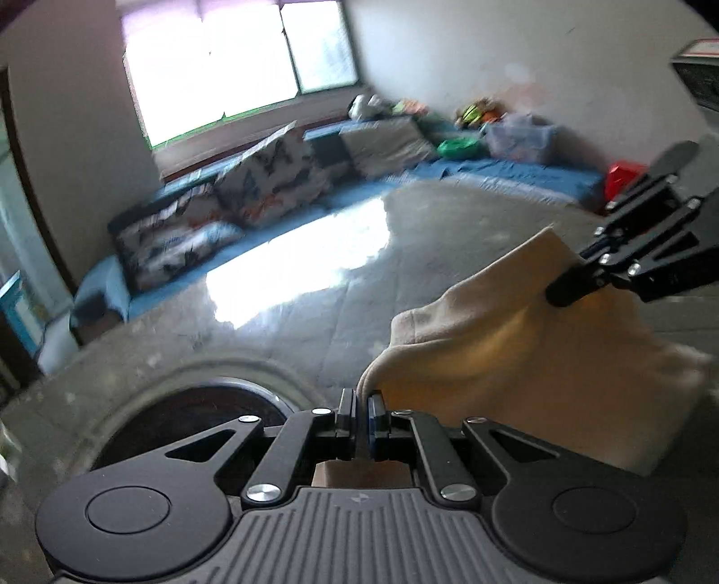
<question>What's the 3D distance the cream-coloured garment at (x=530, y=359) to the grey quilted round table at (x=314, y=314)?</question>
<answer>Measured in 3D, the distance from the cream-coloured garment at (x=530, y=359) to the grey quilted round table at (x=314, y=314) is 208 mm.</answer>
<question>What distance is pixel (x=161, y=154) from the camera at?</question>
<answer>Pixel (x=161, y=154) lies at roughly 1955 mm from the camera.</answer>
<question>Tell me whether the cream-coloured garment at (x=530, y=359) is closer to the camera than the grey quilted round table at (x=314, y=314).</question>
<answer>yes</answer>
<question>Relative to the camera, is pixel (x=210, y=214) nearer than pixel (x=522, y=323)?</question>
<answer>no</answer>
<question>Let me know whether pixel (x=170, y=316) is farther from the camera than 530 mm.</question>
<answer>no</answer>
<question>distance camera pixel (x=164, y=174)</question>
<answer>The z-distance from the camera to pixel (x=164, y=174) is 1784 mm.</answer>
